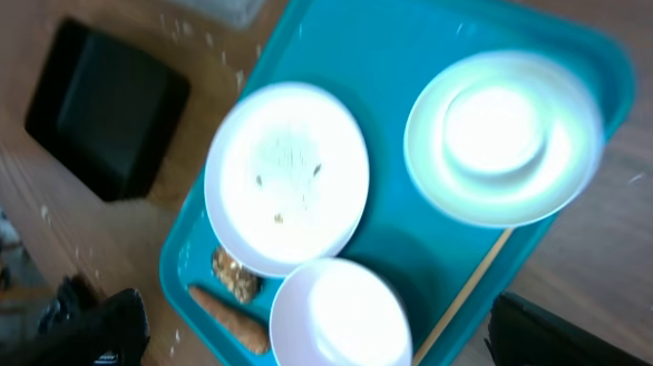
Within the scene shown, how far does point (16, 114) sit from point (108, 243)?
364 mm

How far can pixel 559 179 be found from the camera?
0.225 metres

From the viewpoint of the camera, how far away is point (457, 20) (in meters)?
0.307

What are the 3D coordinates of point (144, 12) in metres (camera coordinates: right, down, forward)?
(-0.257, -0.241, 0.496)

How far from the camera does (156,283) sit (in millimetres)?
438

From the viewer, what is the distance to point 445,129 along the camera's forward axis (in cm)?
22.1

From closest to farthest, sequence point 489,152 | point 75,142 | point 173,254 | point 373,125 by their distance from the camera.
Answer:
point 489,152 → point 373,125 → point 173,254 → point 75,142

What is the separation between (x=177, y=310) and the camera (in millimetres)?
395

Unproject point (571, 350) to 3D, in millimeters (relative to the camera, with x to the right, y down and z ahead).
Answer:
(45, 31, 68)

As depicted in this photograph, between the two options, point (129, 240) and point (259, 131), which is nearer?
point (259, 131)

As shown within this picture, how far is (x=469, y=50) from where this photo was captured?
30.1 cm

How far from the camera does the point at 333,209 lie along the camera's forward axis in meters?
0.331

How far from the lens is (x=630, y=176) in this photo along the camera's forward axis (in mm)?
252

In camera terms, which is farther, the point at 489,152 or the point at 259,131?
the point at 259,131

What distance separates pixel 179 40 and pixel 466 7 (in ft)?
1.141

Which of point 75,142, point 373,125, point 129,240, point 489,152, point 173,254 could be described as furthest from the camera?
point 75,142

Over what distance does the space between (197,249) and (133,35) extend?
1.078 ft

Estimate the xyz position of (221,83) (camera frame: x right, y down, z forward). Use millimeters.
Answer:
(-124, -117, 421)

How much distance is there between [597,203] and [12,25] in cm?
87.6

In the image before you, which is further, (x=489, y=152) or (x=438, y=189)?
(x=438, y=189)

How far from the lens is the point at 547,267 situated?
268 mm

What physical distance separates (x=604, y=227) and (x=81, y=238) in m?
0.607

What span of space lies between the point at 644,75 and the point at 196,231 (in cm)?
42.5
